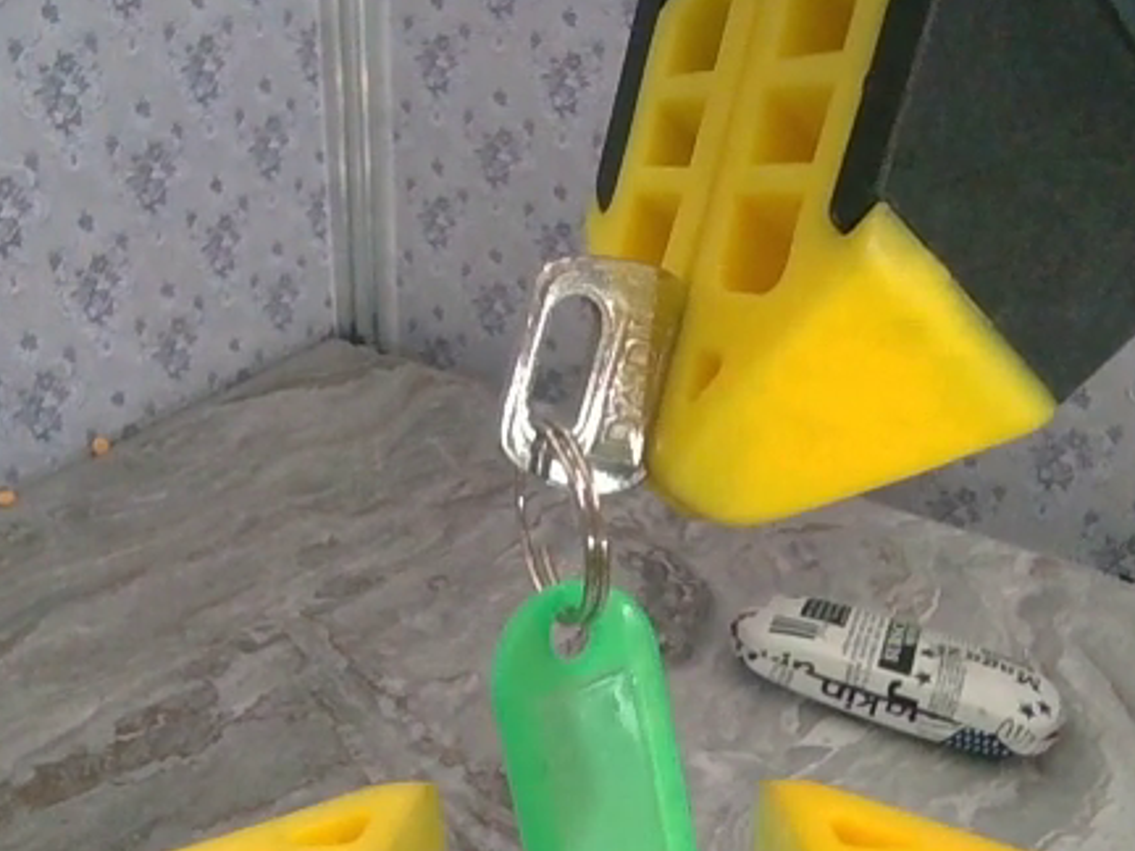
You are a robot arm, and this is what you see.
Query: Which of the white printed packet @ x=899, y=678 or the flat silver clip could be slid left, as the camera sees it, without getting any closer to the other? Return JSON.
Result: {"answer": "the flat silver clip"}
Query: Would shifting the small bright-green flat tag @ x=597, y=791 a little to the right in the picture bring it closer to the white printed packet @ x=899, y=678 there? Return JSON.
Result: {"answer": "yes"}
